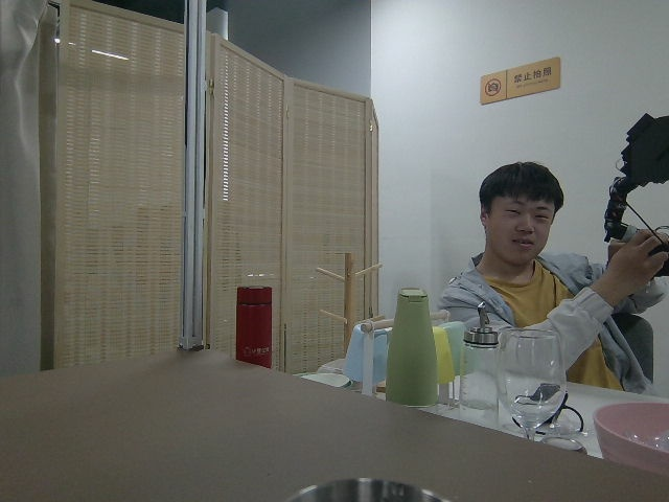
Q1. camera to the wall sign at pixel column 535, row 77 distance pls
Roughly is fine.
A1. 2.3 m

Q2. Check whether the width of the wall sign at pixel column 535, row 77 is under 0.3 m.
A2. yes

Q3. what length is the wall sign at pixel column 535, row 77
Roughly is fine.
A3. 0.4 m

